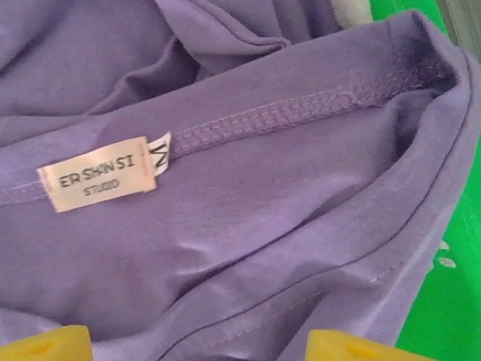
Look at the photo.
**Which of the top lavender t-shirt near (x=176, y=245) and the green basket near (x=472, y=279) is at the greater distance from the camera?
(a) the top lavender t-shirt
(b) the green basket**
b

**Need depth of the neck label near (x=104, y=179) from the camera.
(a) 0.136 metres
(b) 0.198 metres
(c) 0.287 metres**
a

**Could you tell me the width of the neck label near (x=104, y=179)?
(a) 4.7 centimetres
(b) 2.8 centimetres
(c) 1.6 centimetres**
c

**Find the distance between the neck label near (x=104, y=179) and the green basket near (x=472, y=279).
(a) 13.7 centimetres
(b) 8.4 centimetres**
a

